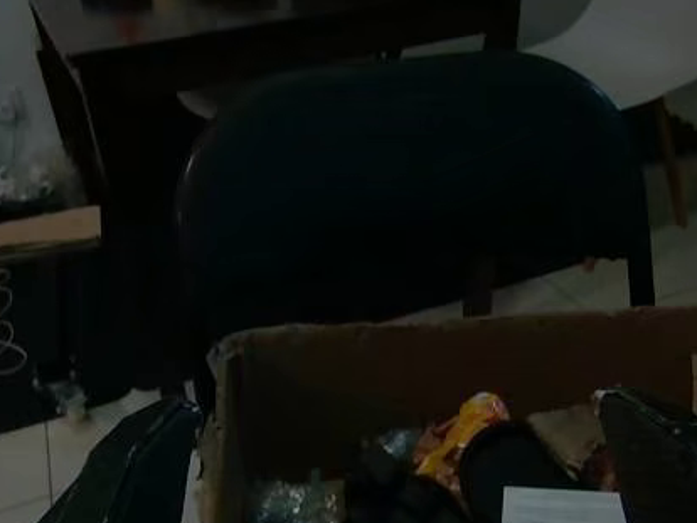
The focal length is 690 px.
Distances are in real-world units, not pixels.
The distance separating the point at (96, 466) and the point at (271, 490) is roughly 0.503 metres.
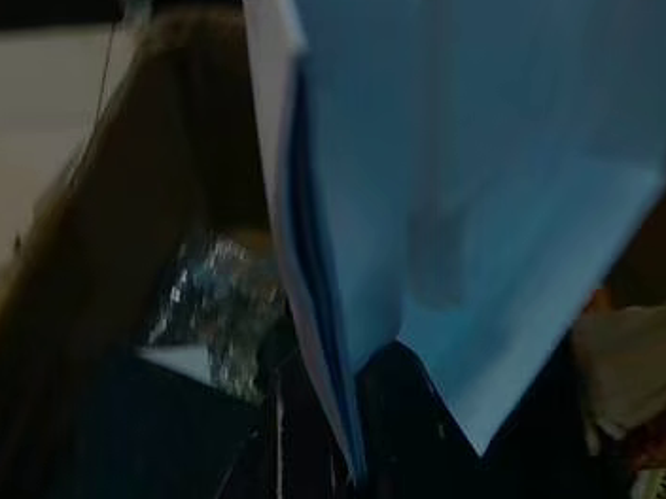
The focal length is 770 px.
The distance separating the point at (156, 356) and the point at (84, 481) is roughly 0.065 metres.
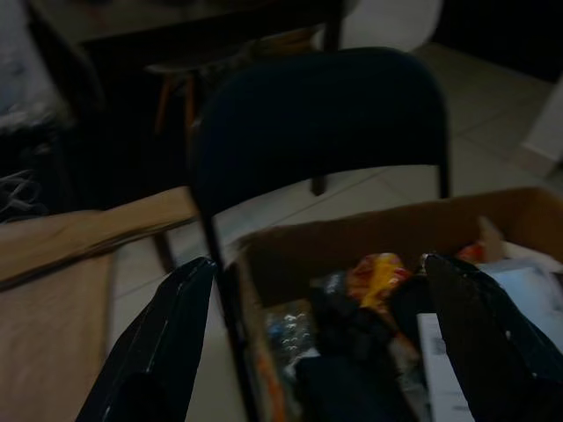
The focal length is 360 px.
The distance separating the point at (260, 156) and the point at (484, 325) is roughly 0.470 metres.
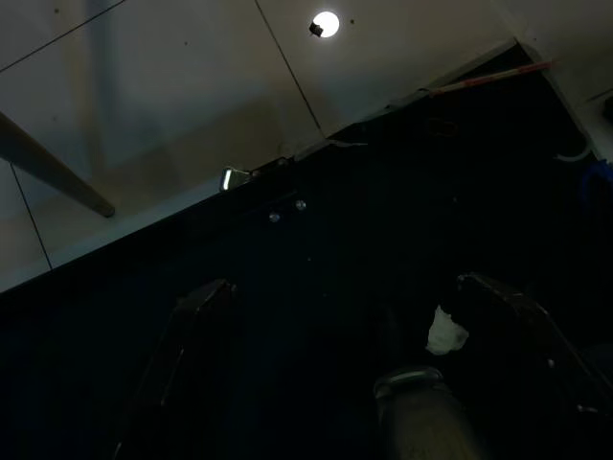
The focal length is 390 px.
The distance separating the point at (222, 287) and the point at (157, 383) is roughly 0.035 metres.
